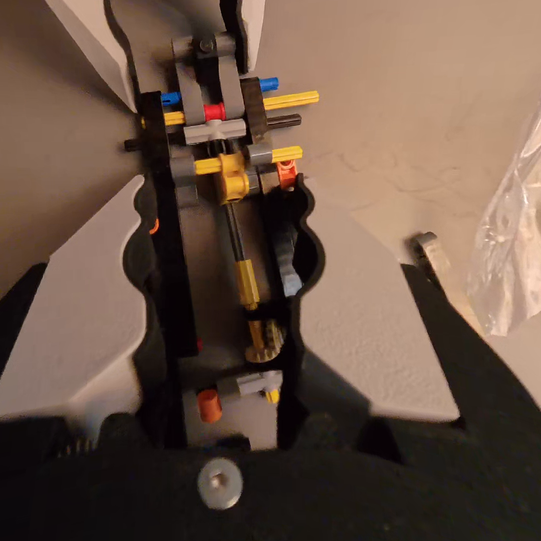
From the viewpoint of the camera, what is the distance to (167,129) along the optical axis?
0.480 ft

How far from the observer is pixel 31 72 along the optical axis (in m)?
0.136

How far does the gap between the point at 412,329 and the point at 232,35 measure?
121 mm

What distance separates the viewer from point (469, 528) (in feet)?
0.177

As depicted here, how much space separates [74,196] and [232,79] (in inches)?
3.07

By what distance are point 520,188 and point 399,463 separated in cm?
15.8

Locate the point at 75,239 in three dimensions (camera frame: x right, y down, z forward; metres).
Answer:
(-0.050, -0.008, 0.092)

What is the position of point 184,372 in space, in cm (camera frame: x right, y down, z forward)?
(-3.5, 3.8, 15.5)

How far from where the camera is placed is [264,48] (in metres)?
0.154

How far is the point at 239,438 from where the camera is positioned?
0.526ft

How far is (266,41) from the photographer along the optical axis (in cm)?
15.4

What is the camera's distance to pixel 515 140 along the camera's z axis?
177 millimetres

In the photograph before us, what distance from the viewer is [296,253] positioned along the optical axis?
113 millimetres

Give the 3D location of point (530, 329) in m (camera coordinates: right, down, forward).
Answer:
(0.106, 0.022, 0.182)

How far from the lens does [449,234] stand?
0.569ft
